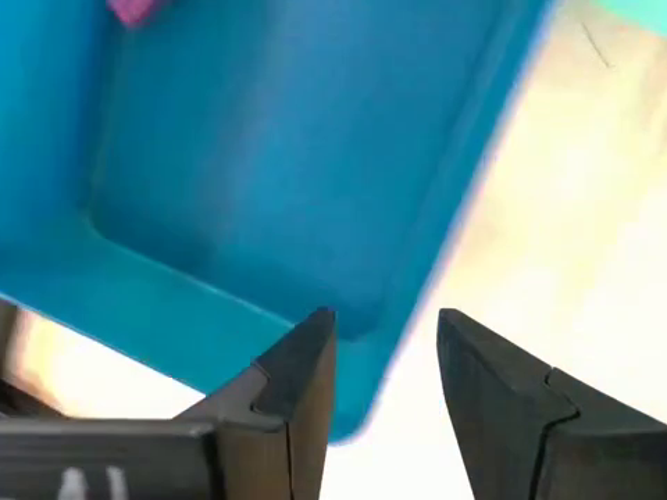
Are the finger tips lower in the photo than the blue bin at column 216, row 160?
yes
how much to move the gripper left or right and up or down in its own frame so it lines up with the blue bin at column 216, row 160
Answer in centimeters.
left 7.8 / up 2.3
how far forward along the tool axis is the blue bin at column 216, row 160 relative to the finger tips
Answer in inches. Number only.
5.0
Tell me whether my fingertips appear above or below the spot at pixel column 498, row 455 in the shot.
above
